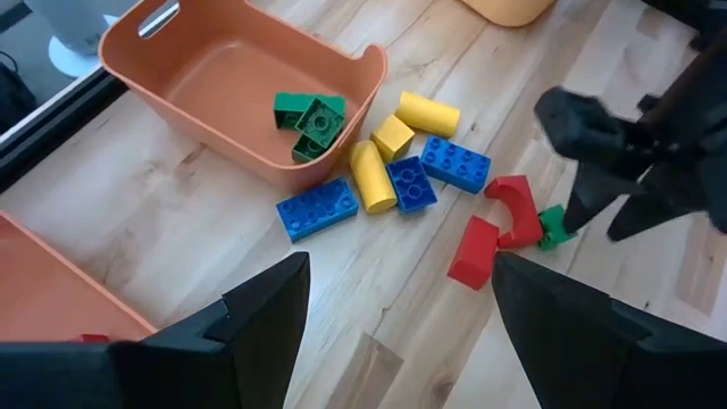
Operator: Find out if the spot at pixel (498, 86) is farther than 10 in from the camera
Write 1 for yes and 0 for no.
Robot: 1
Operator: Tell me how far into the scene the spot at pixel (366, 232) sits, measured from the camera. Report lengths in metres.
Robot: Roughly 0.332 m.
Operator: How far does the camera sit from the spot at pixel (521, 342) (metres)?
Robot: The camera is 0.090 m from the spot at pixel (521, 342).
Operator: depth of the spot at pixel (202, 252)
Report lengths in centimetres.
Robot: Its depth is about 31.0 cm.
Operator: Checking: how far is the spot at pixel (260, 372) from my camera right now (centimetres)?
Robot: Looks like 7.0 cm.
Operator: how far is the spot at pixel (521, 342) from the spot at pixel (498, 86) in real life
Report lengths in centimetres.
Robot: My estimate is 37.7 cm.
